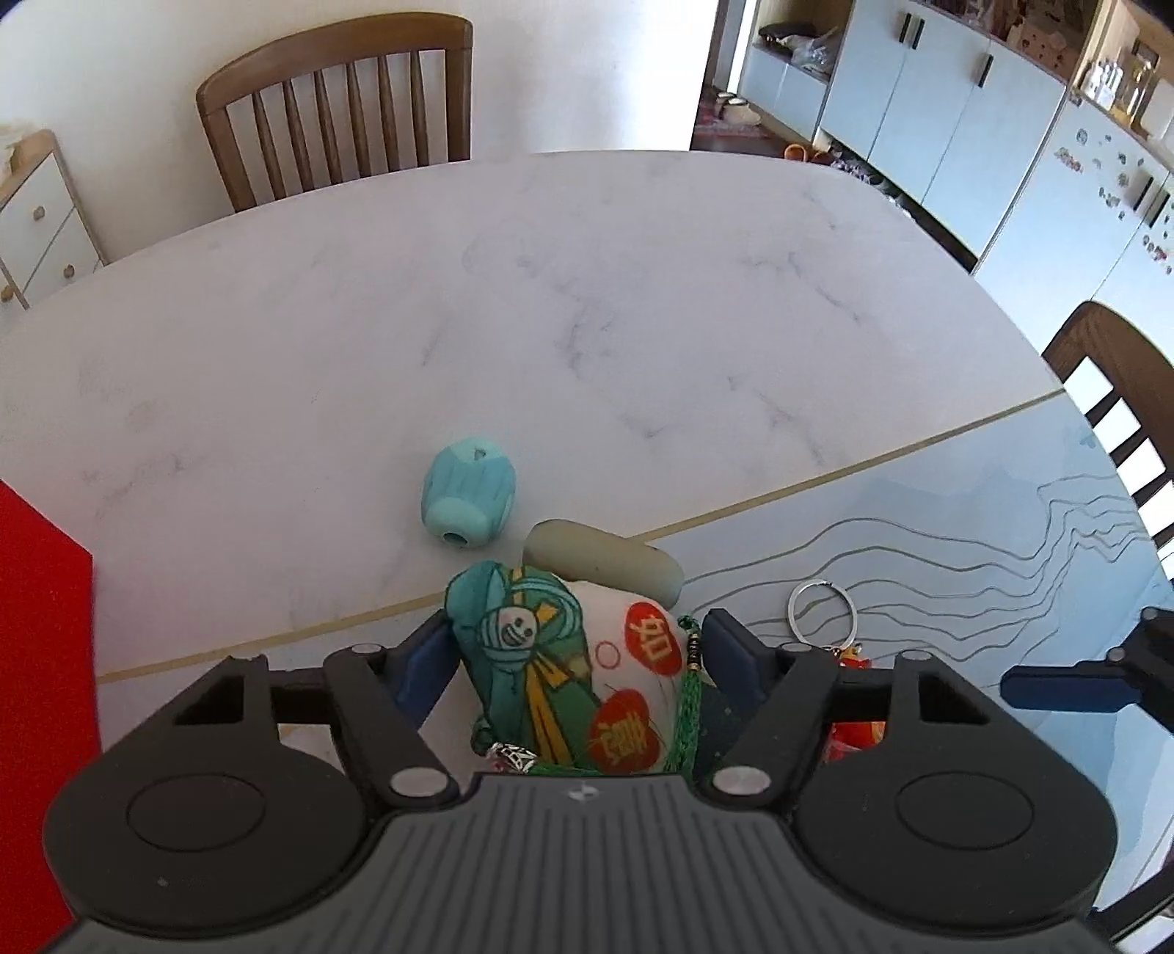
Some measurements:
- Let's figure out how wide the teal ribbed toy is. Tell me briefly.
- My estimate is 32 millimetres.
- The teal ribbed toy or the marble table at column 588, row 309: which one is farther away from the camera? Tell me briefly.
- The marble table lies farther out.
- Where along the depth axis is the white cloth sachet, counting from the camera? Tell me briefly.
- Approximately 127 millimetres.
